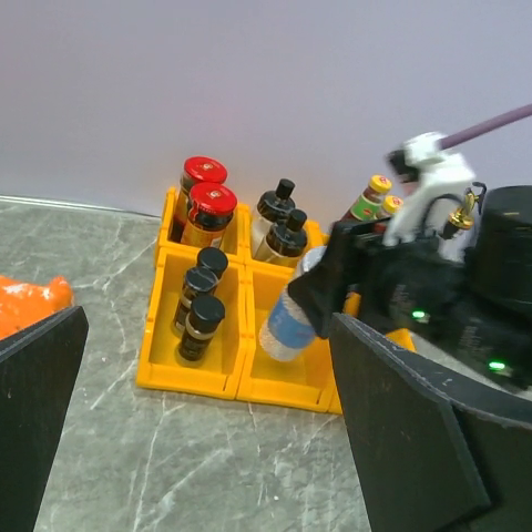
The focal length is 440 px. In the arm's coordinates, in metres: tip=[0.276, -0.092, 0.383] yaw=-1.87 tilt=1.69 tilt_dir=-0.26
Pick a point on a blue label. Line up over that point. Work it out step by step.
Blue label: at (290, 321)
Where the gripper would land: below the picture
Offset right in the picture ≈ 0.139 m
Offset up in the picture ≈ 0.200 m
Picture right, in the arm's axes = (cos(yaw), sin(yaw)) = (cos(-1.87), sin(-1.87)) = (-0.295, -0.956)
Picture up, in the arm's axes = (-sin(yaw), cos(yaw)) = (0.956, -0.295)
Move = offset right × picture right + offset up × picture up = 0.139 × (-0.295, -0.956) + 0.200 × (0.956, -0.295) = (0.150, -0.192) m
Goal = tip + move = (0.276, -0.092) + (0.150, -0.192) = (0.426, -0.284) m
Length of the move = √(0.150² + (-0.192)²) = 0.244 m
Lined up before the move (within 0.02 m)? 0.244 ≥ 0.02, so no
